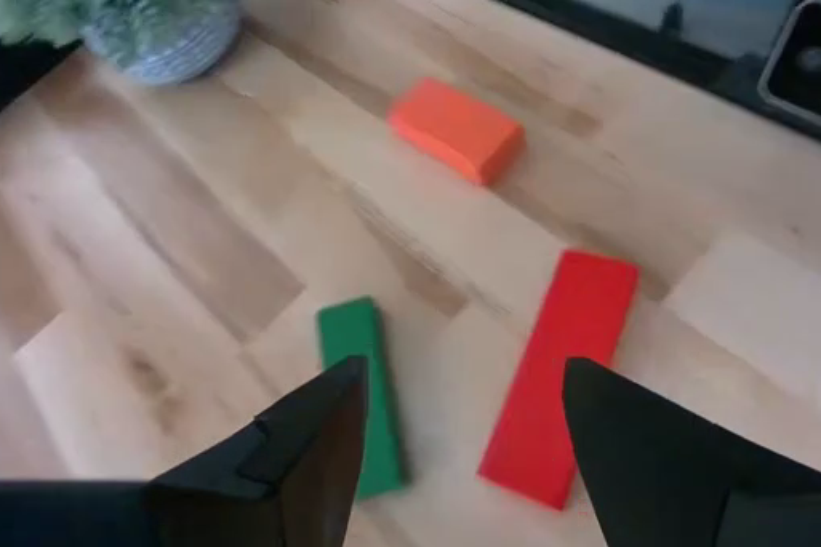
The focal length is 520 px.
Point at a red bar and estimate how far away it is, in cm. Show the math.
Location: (528, 464)
Opposite edges: (520, 492), (598, 257)
Size in pixels = √((598 − 520)² + (492 − 257)²) = 248 px
True size ≈ 8.6 cm
Distance from the camera = focal length × true size ÷ size in pixels = 520 × 8.6 ÷ 248 = 18.0 cm
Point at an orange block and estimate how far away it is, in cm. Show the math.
Location: (450, 125)
Opposite edges: (439, 157), (474, 100)
Size in pixels = √((474 − 439)² + (157 − 100)²) = 67 px
True size ≈ 3.1 cm
Distance from the camera = focal length × true size ÷ size in pixels = 520 × 3.1 ÷ 67 = 24.1 cm
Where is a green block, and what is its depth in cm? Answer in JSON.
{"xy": [351, 336], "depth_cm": 20.4}
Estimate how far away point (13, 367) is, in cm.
26.4
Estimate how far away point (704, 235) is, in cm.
19.3
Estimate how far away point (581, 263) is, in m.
0.19
